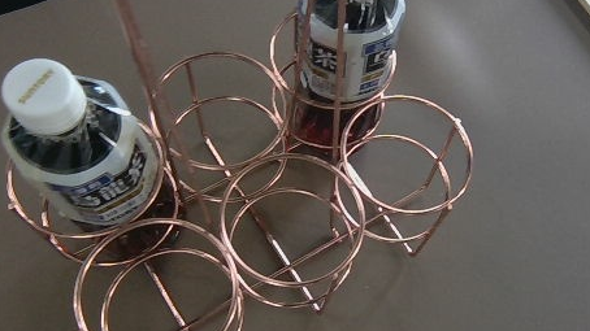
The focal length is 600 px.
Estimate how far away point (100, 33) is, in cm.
52.2
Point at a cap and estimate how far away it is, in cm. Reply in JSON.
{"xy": [44, 95], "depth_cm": 25.9}
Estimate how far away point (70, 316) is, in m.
0.431
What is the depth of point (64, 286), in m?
0.438
